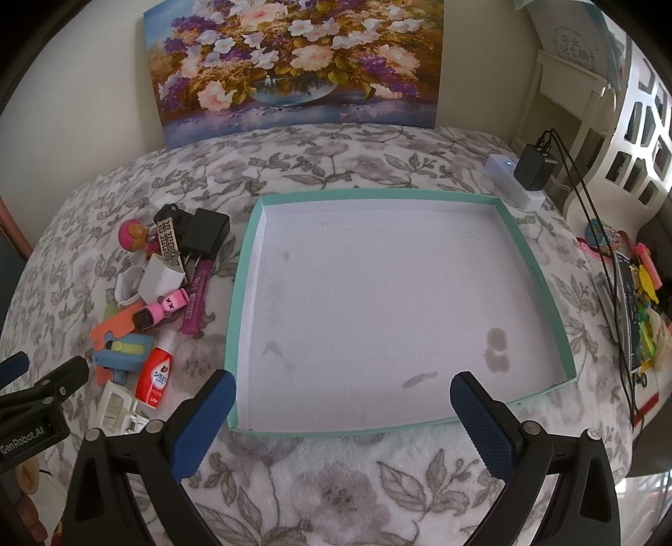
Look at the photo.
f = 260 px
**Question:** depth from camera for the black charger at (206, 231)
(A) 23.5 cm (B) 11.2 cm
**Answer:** A

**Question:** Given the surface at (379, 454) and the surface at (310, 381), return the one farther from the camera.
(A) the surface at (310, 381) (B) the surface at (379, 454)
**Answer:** A

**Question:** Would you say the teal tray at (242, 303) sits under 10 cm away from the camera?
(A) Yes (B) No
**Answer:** B

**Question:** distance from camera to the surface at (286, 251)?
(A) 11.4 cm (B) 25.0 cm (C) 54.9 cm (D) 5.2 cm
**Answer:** B

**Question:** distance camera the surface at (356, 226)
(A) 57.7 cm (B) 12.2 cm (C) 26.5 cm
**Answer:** C

